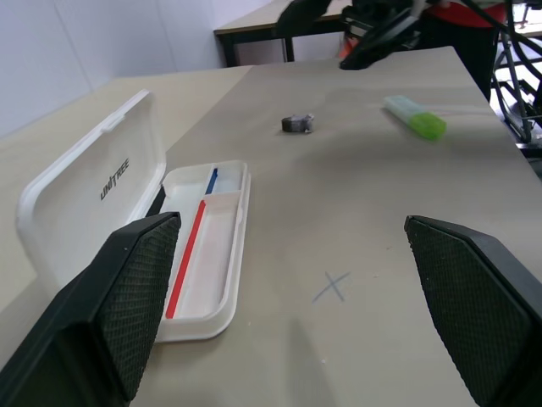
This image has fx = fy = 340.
range delta point [350, 259] minus point [478, 355] (millimetres) = 143
range delta point [96, 81] minus point [163, 170] (millimetres) = 457
range delta point [393, 105] minus point [474, 392] (millimetres) = 320
point [513, 386] camera depth (millimetres) = 61
Euclidean distance point [350, 259] to point [163, 170] (millimetres) = 191
distance between point [513, 386] and point [96, 81] (millimetres) = 898
